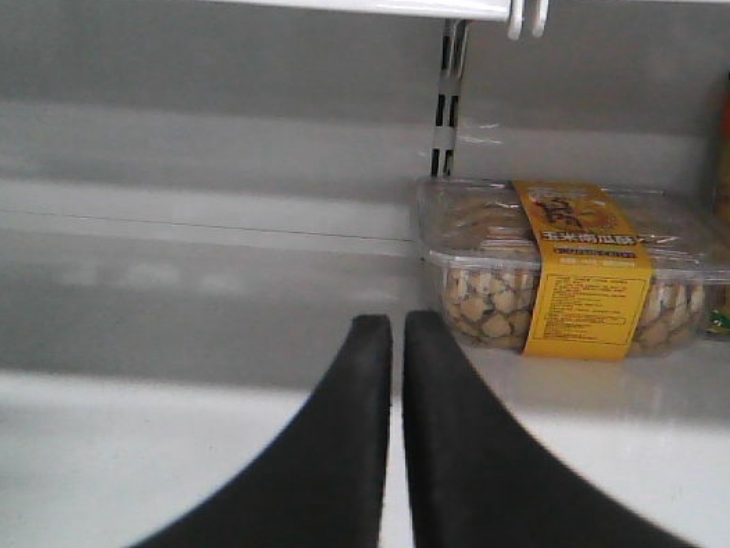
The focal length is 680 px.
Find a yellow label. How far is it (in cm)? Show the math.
Position in the image: (575, 264)
Endpoints: (540, 272), (651, 266)
Apparent span = sqrt((651 - 540)^2 + (272 - 266)^2) = 111 px
Real span: about 7.2 cm
Distance from the camera = focal length * real span / apparent span = 680 * 7.2 / 111 = 44.1 cm
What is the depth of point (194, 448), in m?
0.403
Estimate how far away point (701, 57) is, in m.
0.564
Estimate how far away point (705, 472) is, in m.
0.407
